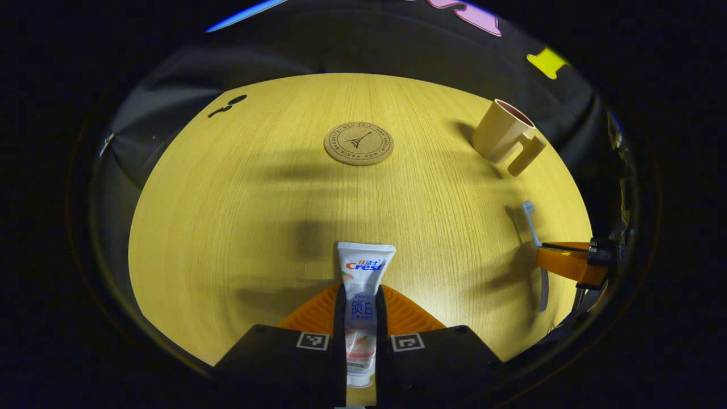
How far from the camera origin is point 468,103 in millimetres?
349

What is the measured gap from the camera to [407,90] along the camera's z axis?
0.332 metres

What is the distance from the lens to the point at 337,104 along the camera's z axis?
26.4 cm

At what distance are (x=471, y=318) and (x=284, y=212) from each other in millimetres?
229

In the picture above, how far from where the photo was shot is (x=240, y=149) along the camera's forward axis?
200 millimetres

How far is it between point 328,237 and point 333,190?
0.056m

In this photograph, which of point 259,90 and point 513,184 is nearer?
point 513,184

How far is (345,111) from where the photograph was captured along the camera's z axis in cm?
25.6

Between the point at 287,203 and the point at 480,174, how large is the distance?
0.256 meters

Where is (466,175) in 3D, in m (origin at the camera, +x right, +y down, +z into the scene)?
(0.137, -0.052, 0.215)

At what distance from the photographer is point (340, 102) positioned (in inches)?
10.59

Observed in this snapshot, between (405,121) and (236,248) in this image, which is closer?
(236,248)

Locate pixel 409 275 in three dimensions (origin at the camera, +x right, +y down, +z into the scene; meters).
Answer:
(0.040, 0.066, 0.149)

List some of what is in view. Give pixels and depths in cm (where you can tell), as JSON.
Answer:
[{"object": "cup", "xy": [502, 137], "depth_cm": 19.0}, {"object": "yellow wooden tabletop", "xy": [255, 216], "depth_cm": 16.0}, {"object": "toothbrush", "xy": [529, 207]}, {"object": "round cork coaster", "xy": [358, 144], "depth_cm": 21.7}, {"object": "white toothpaste tube", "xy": [364, 273], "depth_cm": 13.6}]

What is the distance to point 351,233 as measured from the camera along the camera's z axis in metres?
0.163

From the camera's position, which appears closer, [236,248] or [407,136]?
[236,248]

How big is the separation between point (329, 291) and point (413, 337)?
0.079 m

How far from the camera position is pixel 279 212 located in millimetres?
165
